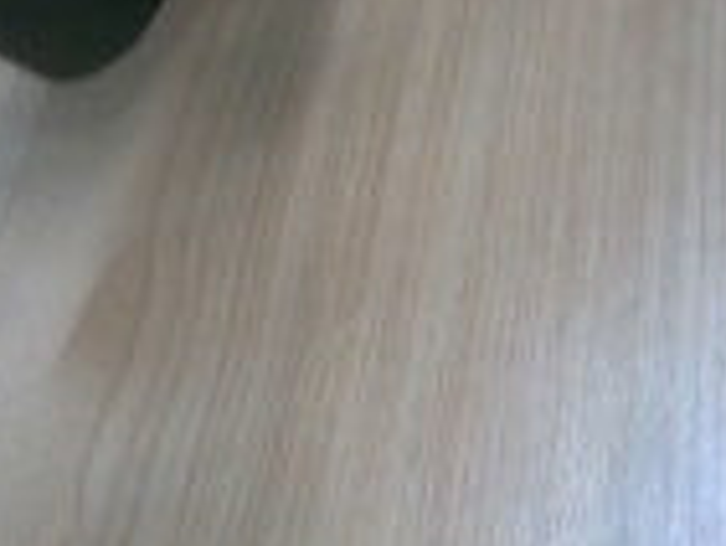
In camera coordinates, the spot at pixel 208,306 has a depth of 14 centimeters.
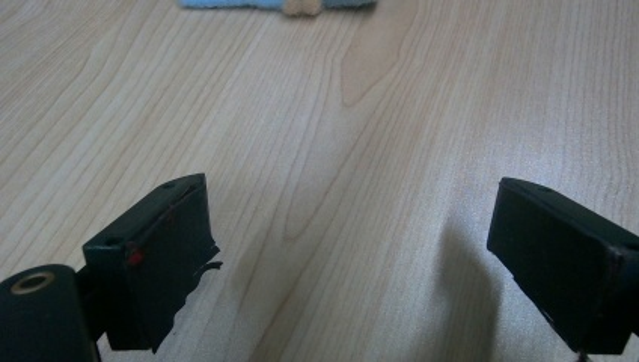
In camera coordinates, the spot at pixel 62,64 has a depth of 16 centimeters.
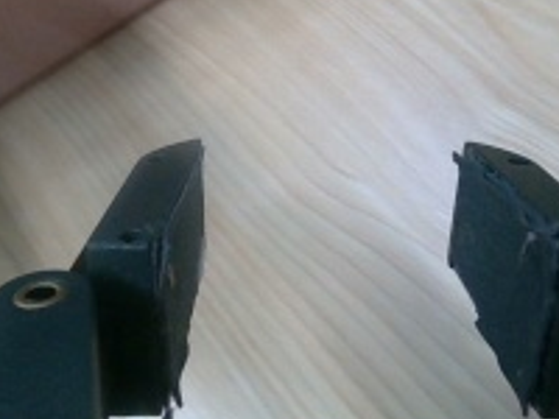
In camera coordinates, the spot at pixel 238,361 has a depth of 21 centimeters.
